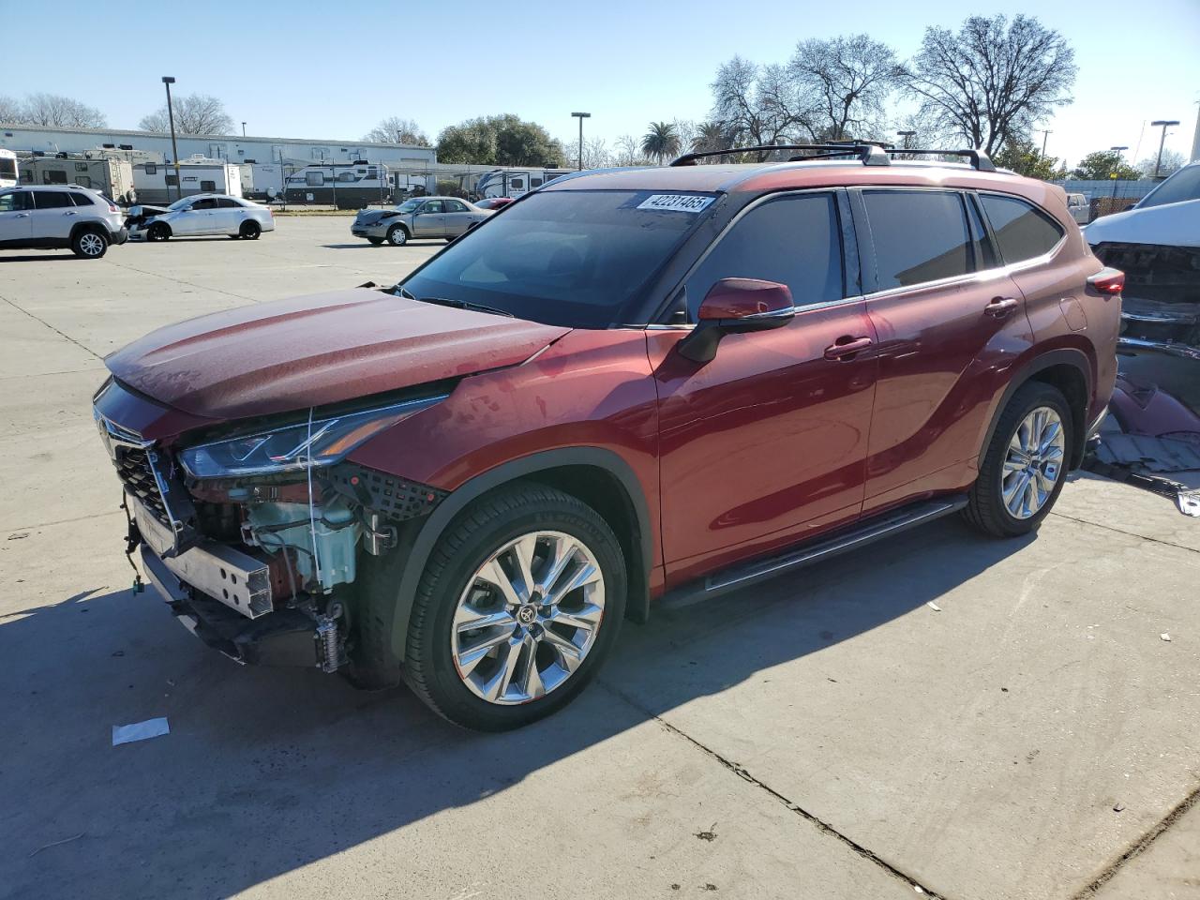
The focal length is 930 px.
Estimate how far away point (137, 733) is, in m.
3.133
